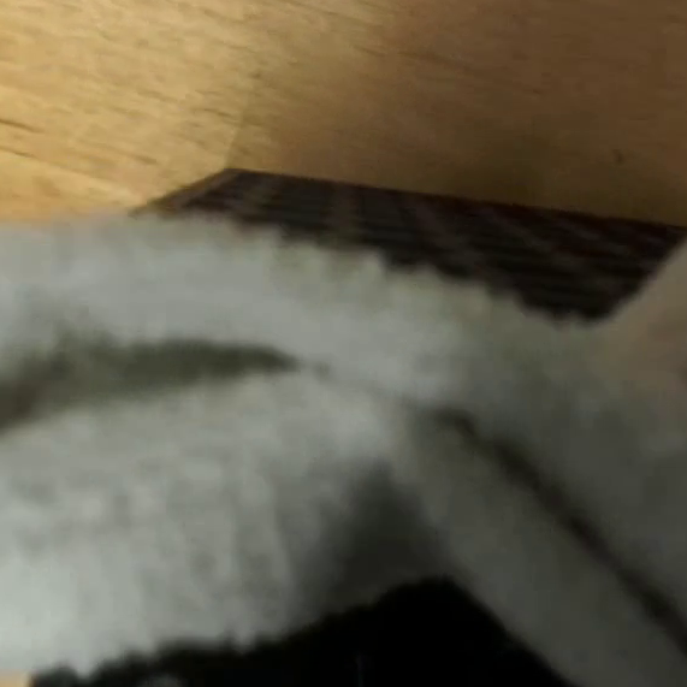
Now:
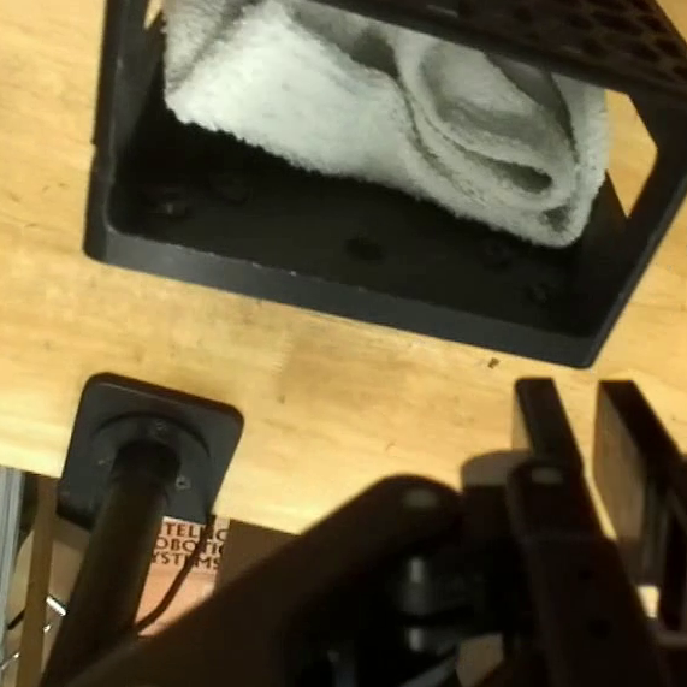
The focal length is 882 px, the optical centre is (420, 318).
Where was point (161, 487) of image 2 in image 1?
out of view
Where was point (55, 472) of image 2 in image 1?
out of view
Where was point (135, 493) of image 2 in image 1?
out of view
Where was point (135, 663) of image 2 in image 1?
on the gripper
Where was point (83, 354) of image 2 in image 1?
out of view
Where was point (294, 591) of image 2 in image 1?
on the gripper
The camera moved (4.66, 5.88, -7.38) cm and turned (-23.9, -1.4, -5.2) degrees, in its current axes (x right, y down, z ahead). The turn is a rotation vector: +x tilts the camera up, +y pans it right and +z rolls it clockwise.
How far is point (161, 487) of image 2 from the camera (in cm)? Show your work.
Match in image 1: out of view, so can't triangulate
Depth ≈ 41.3 cm
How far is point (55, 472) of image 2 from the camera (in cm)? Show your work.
Match in image 1: out of view, so can't triangulate
Depth ≈ 44.7 cm
